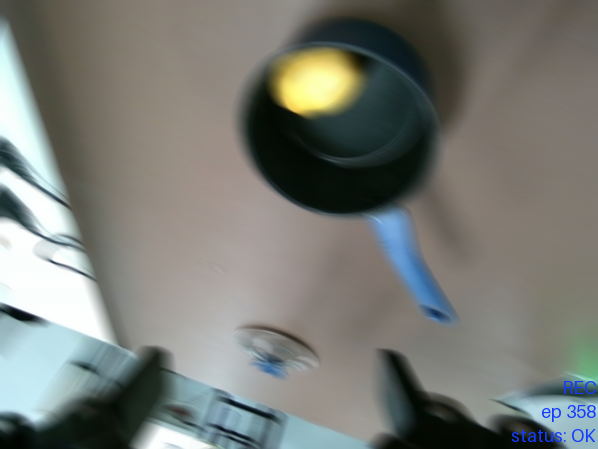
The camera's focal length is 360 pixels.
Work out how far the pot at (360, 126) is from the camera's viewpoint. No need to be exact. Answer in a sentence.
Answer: The depth of the pot at (360, 126) is 38 cm.
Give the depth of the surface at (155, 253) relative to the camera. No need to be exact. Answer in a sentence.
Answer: The camera's distance to the surface at (155, 253) comes out to 68 cm.
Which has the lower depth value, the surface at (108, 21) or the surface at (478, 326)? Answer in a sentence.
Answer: Depth-wise, of the surface at (108, 21) and the surface at (478, 326), the nearer is the surface at (108, 21).
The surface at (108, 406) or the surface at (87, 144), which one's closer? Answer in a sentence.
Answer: Weighing the surface at (87, 144) against the surface at (108, 406) for camera distance, the nearer is the surface at (108, 406).
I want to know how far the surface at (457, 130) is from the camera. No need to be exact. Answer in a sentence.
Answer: The surface at (457, 130) is at a depth of 36 cm.
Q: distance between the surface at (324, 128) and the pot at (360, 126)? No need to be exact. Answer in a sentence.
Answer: Taking depth into account, the surface at (324, 128) and the pot at (360, 126) are 4 cm apart.
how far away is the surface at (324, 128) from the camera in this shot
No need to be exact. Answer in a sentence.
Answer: The distance between the lens and the surface at (324, 128) is 39 cm.
